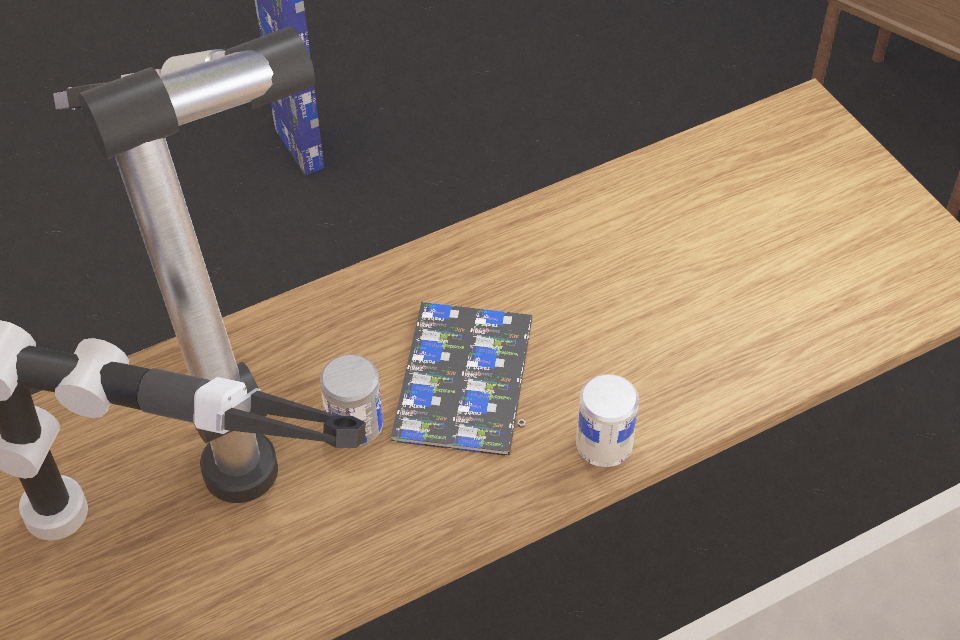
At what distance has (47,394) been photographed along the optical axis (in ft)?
6.532

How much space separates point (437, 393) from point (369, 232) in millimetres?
1412

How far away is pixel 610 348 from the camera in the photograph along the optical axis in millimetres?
2034

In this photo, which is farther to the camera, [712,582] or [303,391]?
[712,582]

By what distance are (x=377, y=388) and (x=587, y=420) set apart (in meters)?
0.268

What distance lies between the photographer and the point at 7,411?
1654 mm

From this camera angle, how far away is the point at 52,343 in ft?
10.340

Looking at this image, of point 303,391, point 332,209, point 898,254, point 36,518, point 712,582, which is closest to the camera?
point 36,518

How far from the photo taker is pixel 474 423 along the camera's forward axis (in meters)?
1.945

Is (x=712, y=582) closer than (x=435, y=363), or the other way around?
(x=435, y=363)

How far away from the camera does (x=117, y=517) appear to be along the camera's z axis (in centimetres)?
187.2

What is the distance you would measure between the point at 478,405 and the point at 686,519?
1.035m

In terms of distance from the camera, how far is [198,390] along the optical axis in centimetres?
157.3

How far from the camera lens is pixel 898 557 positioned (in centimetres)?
143.5

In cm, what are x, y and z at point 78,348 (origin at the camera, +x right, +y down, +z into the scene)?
(-44.4, 3.2, 164.1)

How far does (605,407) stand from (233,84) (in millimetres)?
601

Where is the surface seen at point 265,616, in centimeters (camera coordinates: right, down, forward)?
(-25.8, 35.7, 178.6)
